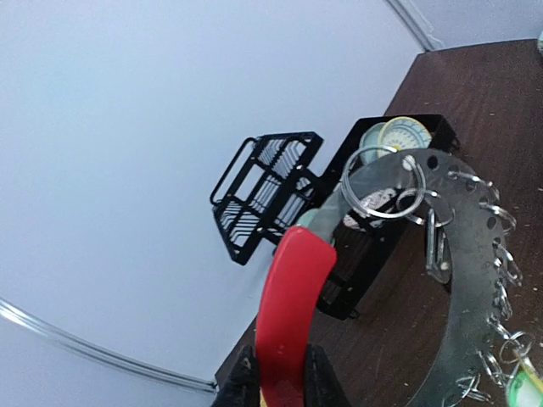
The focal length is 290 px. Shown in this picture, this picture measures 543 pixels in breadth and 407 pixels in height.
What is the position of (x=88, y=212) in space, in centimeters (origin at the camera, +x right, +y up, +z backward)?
(-39.7, -0.1, -50.3)

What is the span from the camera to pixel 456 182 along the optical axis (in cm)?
7.4

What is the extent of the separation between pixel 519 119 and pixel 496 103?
0.071m

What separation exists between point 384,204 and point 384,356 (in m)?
0.241

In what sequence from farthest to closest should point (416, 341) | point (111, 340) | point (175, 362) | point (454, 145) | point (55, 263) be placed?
1. point (175, 362)
2. point (111, 340)
3. point (55, 263)
4. point (454, 145)
5. point (416, 341)

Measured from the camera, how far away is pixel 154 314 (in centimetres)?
60.7

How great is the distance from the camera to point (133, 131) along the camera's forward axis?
19.87 inches

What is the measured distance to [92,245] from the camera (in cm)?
52.0

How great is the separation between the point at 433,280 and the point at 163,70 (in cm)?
62.0

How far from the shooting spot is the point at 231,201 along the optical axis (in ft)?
1.966

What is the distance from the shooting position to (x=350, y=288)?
438mm

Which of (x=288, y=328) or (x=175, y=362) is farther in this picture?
(x=175, y=362)

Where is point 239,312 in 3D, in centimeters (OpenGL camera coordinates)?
(-10.2, -25.6, -69.2)

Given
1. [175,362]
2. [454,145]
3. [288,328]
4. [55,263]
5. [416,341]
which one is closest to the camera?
[288,328]

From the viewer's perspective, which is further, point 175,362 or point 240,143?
point 175,362

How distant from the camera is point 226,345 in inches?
27.62

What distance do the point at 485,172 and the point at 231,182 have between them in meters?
0.500

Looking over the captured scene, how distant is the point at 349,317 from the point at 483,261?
16.94 inches

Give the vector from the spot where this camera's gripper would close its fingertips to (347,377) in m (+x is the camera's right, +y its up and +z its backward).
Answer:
(0.111, -0.221, -0.315)

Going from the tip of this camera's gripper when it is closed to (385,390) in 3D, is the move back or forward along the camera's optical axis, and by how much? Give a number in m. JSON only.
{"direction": "forward", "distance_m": 0.253}

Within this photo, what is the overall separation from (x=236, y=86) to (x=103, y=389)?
739 millimetres

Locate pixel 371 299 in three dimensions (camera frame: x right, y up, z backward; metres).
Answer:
(0.158, -0.152, -0.460)

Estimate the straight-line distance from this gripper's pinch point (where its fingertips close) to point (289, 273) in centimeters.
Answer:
3.8

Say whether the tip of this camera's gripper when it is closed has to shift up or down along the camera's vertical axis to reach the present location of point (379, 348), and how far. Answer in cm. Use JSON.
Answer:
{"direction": "down", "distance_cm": 16.3}

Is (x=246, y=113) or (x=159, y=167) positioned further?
(x=246, y=113)

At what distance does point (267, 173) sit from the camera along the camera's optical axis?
607 millimetres

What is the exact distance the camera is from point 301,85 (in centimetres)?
61.2
